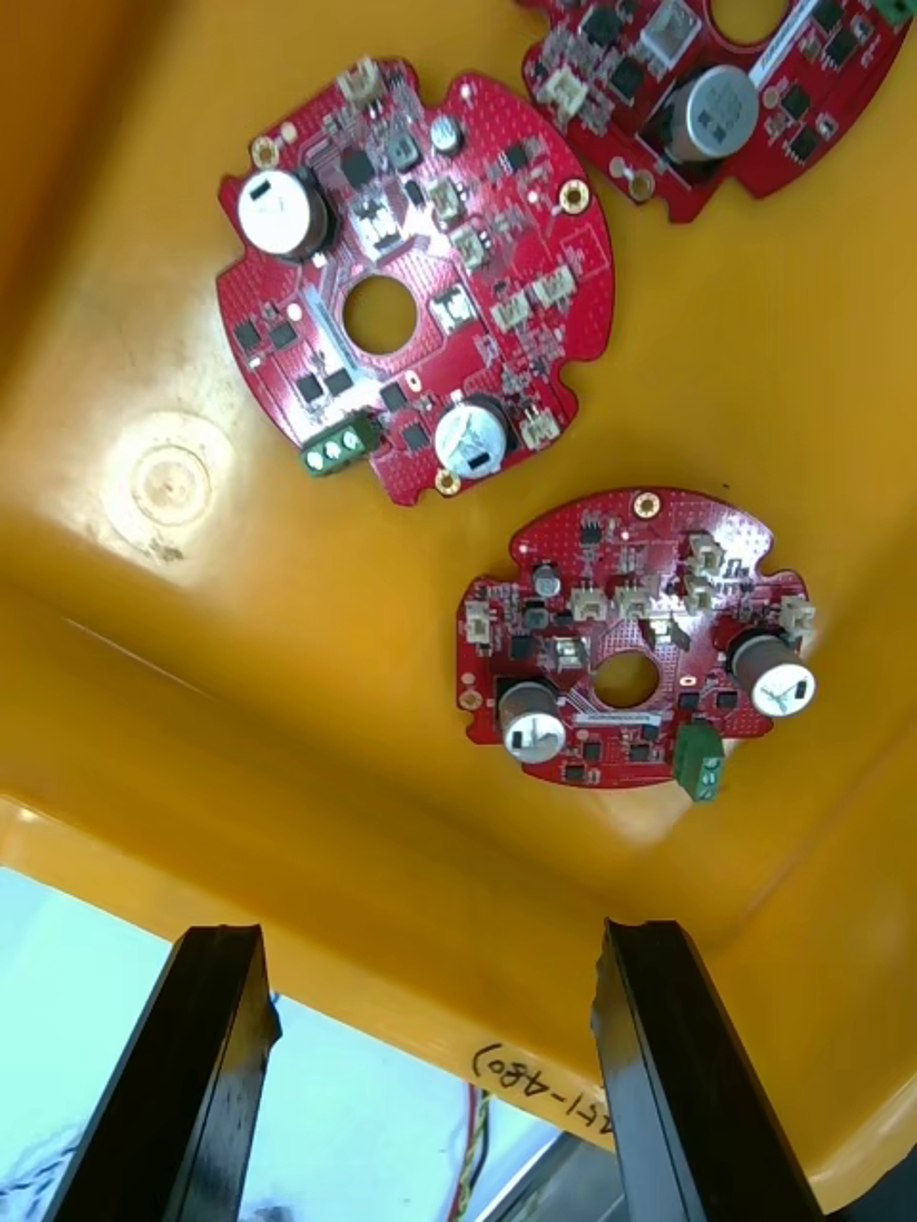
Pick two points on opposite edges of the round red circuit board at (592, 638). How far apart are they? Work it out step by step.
Actual size ≈ 9.2 cm
Endpoints: (457, 638), (805, 638)
Apparent size = 805 − 457 = 348 px
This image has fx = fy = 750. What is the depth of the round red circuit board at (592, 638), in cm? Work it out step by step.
Distance = focal length × actual size / apparent size = 750 × 9.2 / 348 = 19.8 cm
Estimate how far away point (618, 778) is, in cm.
21.9
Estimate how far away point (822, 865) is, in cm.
22.0
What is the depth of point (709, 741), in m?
0.205
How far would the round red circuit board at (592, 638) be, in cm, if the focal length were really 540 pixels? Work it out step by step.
Distance = focal length × actual size / apparent size = 540 × 9.2 / 348 = 14.3 cm
